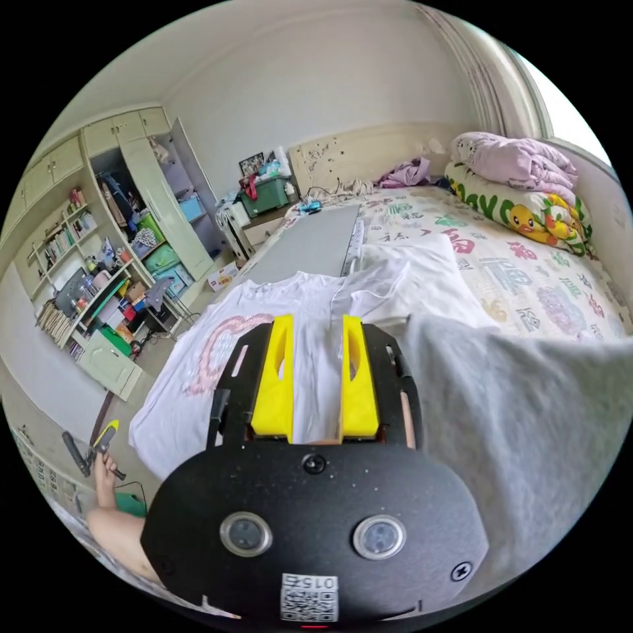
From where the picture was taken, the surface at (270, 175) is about 140.5 cm away.
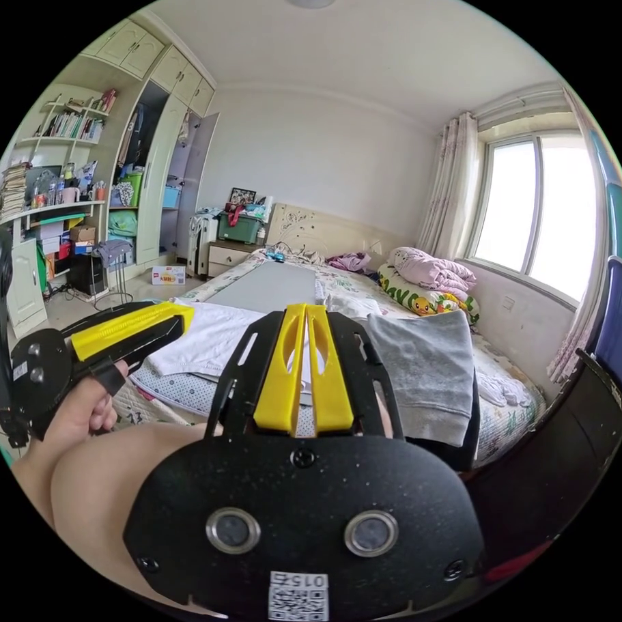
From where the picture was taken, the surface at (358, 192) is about 214.6 cm away.
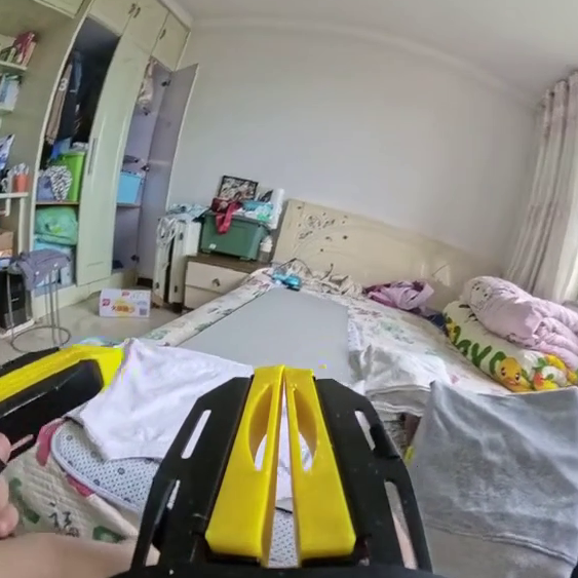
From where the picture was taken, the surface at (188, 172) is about 256.1 cm away.
